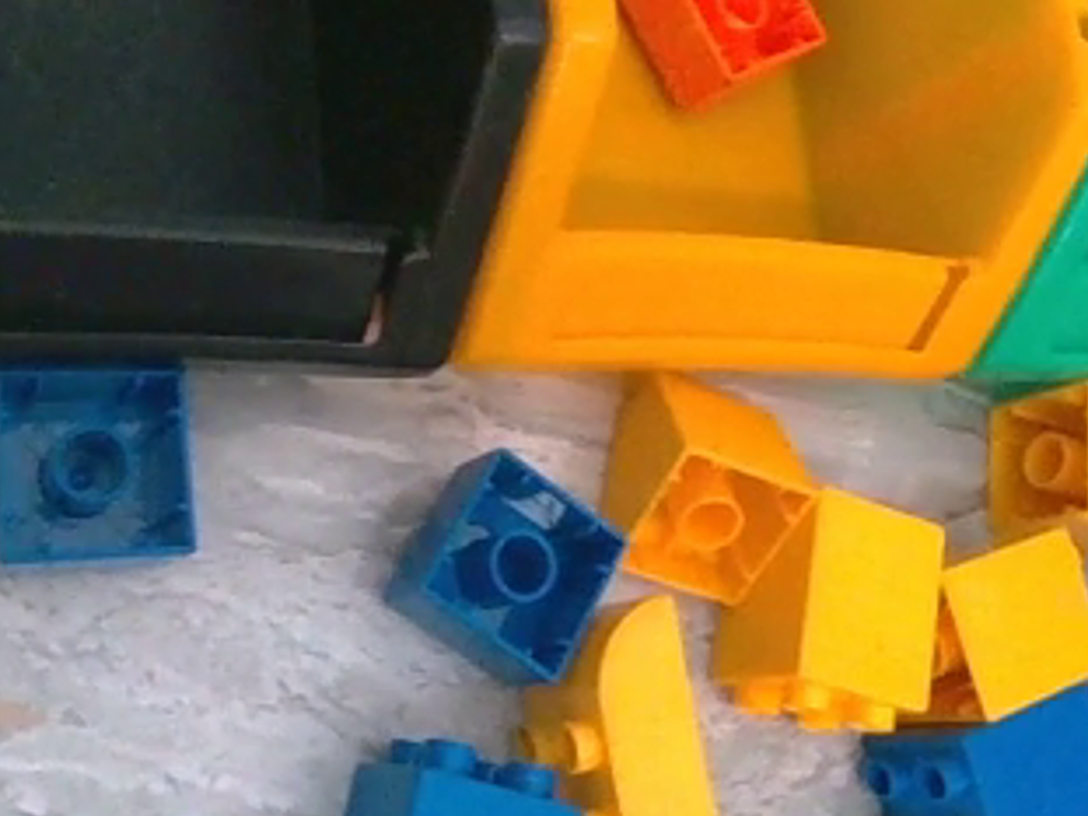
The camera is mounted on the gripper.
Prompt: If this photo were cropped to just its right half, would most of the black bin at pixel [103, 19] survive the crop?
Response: No

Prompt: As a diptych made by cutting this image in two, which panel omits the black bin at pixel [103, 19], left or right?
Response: Right

